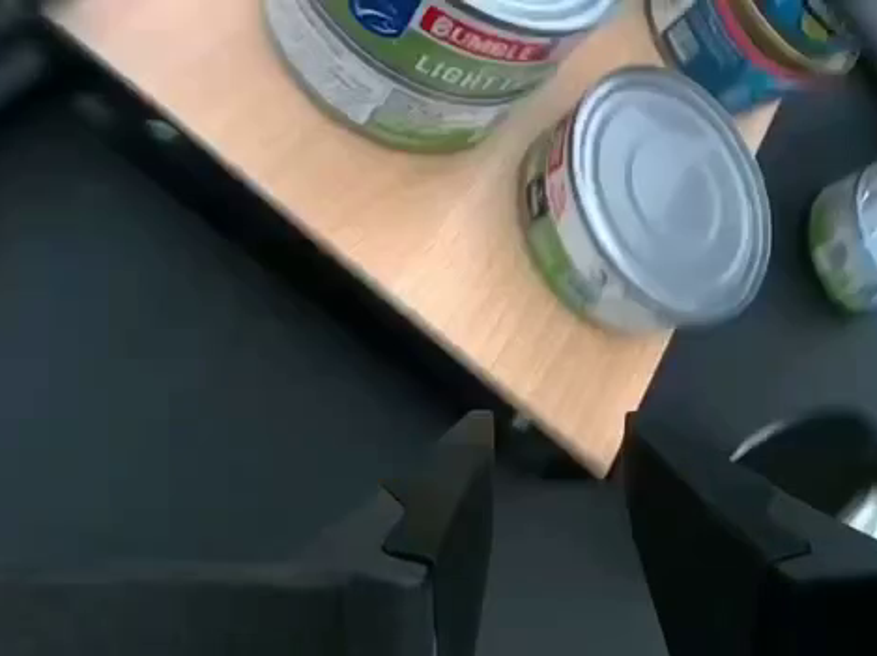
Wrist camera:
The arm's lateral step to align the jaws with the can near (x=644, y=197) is 34 mm right.
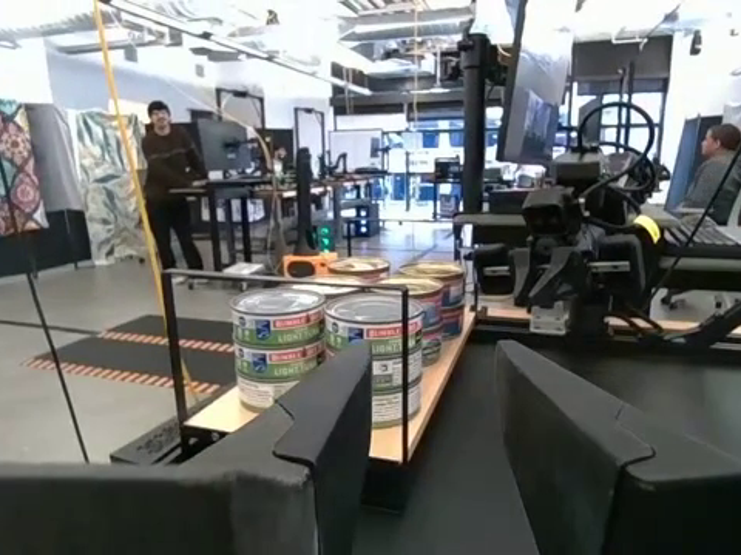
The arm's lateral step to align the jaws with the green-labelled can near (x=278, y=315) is 105 mm left.
